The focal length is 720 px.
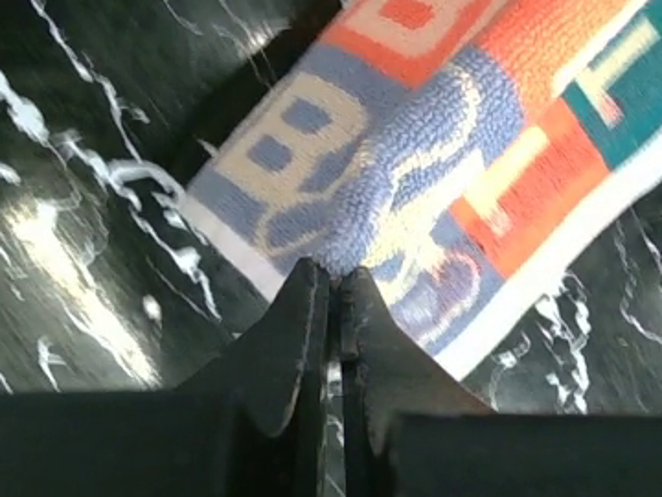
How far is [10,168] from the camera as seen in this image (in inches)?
9.14

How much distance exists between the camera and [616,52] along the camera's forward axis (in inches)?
10.62

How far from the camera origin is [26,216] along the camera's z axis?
238 mm

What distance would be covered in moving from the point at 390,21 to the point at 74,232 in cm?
12.6

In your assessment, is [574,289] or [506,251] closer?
[506,251]

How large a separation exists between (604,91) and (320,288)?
0.633ft

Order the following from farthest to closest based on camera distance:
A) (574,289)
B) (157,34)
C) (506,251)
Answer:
(574,289), (506,251), (157,34)

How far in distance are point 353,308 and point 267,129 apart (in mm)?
128

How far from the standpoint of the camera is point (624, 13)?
0.141m

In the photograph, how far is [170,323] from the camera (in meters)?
0.261

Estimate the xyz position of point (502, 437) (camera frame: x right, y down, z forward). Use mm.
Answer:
(8, 9, 34)

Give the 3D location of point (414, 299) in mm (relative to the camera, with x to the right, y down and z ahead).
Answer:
(32, 19, 273)

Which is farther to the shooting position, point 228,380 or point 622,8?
point 622,8

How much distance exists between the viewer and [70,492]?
0.033 meters

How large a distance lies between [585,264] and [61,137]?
0.211m

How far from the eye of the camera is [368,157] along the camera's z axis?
5.53 inches

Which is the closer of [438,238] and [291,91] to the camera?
[291,91]

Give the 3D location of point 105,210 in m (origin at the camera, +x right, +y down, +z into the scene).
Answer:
(-0.076, -0.013, 0.244)

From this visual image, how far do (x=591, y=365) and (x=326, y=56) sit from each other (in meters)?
0.184

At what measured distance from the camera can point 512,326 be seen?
0.297 meters

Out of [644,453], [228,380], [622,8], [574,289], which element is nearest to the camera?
[644,453]

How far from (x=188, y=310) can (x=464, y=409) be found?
0.634 feet

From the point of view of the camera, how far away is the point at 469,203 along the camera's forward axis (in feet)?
0.890
